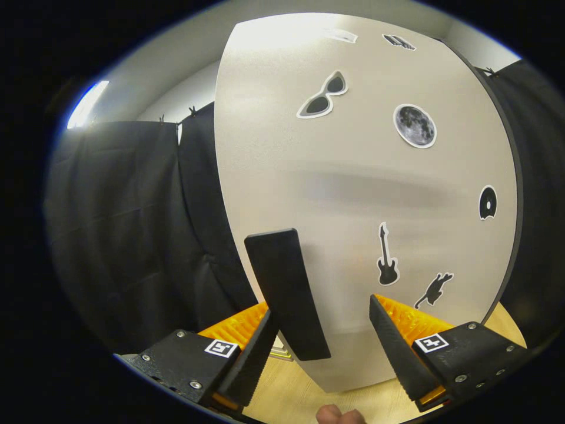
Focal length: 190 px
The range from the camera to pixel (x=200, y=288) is 89.9 centimeters.
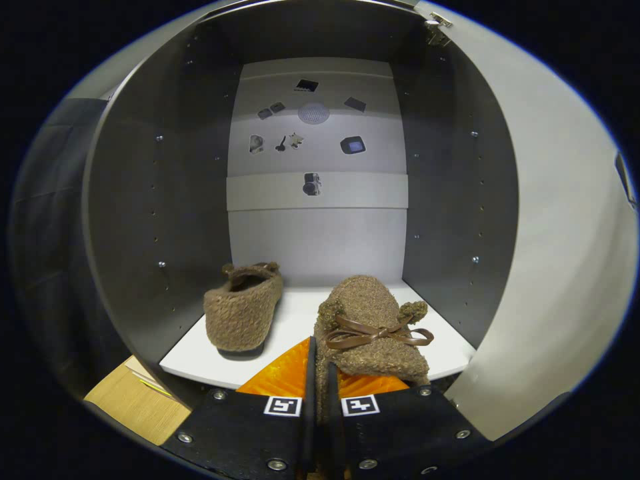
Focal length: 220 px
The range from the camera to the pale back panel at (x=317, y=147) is 36.2 centimeters.
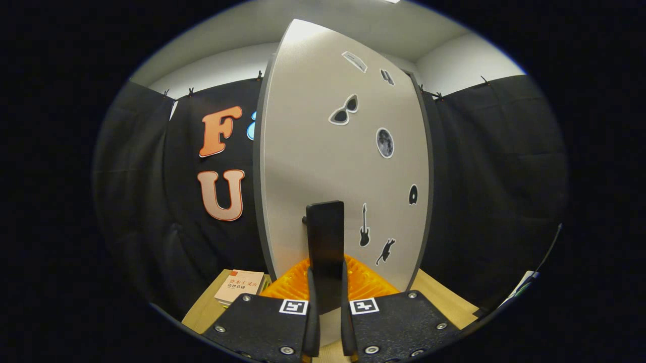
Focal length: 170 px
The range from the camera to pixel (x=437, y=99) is 86.0 centimeters.
